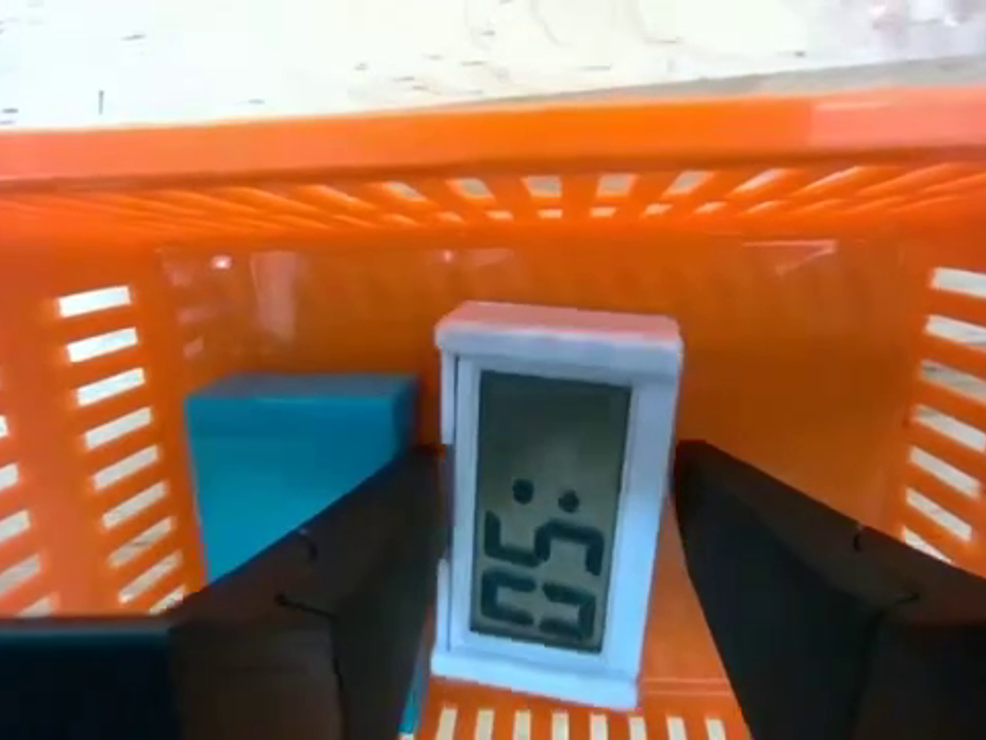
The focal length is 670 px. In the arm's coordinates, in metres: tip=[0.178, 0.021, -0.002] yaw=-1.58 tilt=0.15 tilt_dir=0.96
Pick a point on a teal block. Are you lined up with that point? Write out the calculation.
Teal block: at (296, 465)
Spot straight below the gripper: (573, 483)
Error right in the image ~ -0.044 m
Error up in the image ~ 0.005 m
Image right, in the arm's axes = (cos(yaw), sin(yaw)) = (cos(-1.58), sin(-1.58)) = (-0.009, -1.000)
Image up, in the arm's axes = (-sin(yaw), cos(yaw)) = (1.000, -0.009)
Move = error right * image right + error up * image up = -0.044 * (-0.009, -1.000) + 0.005 * (1.000, -0.009) = (0.005, 0.044) m
Goal = tip + move = (0.178, 0.021) + (0.005, 0.044) = (0.183, 0.065) m
Length of the move = sqrt(0.005**2 + 0.044**2) = 0.044 m
Lined up (within 0.02 m)? 0.044 >= 0.02, so no
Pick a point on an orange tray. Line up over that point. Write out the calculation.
Orange tray: at (42, 391)
Spot straight below the gripper: (573, 483)
Error right in the image ~ -0.077 m
Error up in the image ~ 0.019 m
Image right, in the arm's axes = (cos(yaw), sin(yaw)) = (cos(-1.58), sin(-1.58)) = (-0.009, -1.000)
Image up, in the arm's axes = (-sin(yaw), cos(yaw)) = (1.000, -0.009)
Move = error right * image right + error up * image up = -0.077 * (-0.009, -1.000) + 0.019 * (1.000, -0.009) = (0.020, 0.077) m
Goal = tip + move = (0.178, 0.021) + (0.020, 0.077) = (0.198, 0.098) m
Length of the move = sqrt(0.020**2 + 0.077**2) = 0.080 m
Lined up before moving (within 0.02 m)? 0.080 >= 0.02, so no
